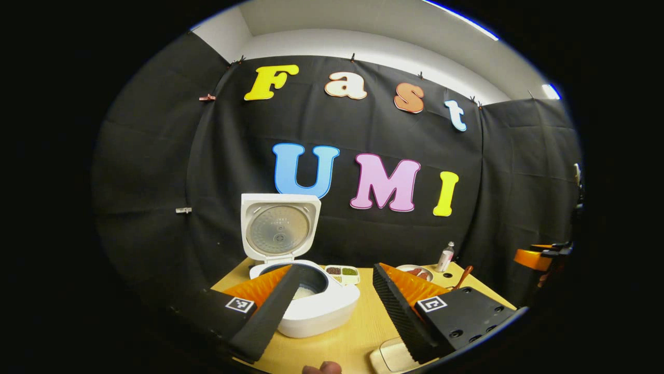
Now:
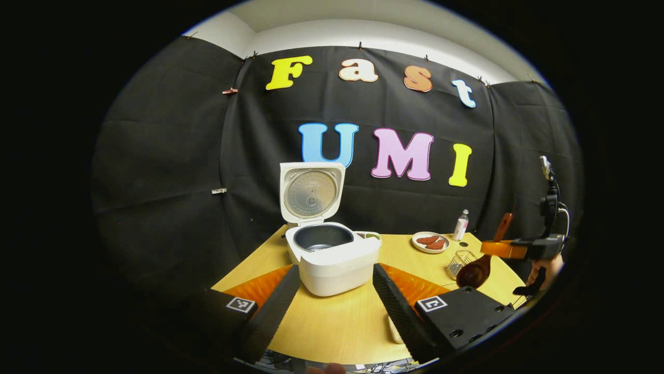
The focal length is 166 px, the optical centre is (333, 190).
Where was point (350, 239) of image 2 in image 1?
[325, 281]
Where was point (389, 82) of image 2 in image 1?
[378, 101]
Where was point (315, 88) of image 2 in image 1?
[296, 102]
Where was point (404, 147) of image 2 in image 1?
[388, 176]
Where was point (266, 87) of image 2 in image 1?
[245, 97]
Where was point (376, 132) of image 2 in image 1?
[359, 157]
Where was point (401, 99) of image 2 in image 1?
[389, 120]
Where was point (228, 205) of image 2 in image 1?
[193, 227]
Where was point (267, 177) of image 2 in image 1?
[234, 201]
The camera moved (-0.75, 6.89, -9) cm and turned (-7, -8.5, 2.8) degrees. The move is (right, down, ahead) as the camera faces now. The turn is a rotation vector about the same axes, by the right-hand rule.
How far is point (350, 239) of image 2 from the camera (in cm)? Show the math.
In image 1: (325, 281)
Lens distortion: too large to triangulate
Depth: about 53.4 cm
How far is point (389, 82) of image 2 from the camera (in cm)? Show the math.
In image 1: (378, 101)
Lens distortion: too large to triangulate
Depth: about 73.4 cm
